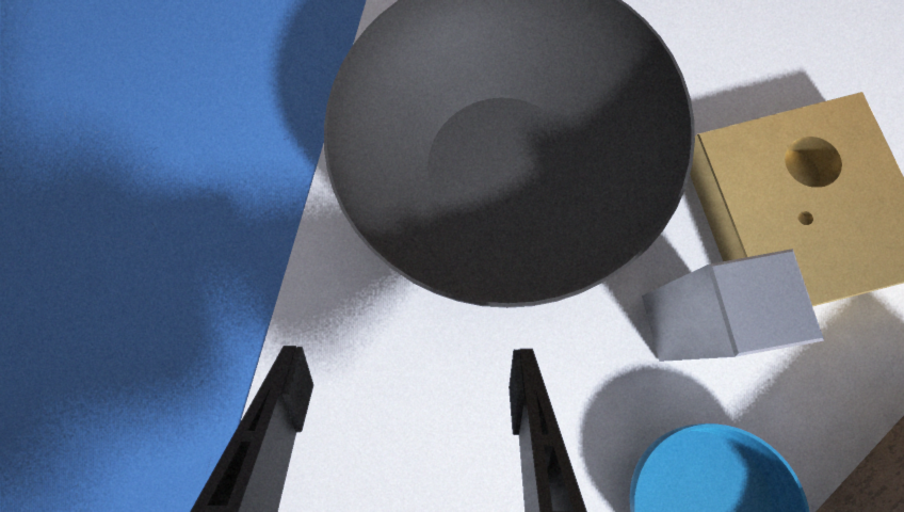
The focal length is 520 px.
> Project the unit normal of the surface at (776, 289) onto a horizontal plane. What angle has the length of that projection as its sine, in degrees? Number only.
0
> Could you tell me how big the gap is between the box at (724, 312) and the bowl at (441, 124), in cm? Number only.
1.2
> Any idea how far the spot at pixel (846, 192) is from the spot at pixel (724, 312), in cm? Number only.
9.0
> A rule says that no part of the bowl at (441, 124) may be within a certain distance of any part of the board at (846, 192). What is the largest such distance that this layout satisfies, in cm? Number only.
1.7
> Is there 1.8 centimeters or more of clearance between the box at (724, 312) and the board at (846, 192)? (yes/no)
No.
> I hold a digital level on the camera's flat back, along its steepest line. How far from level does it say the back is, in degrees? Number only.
13
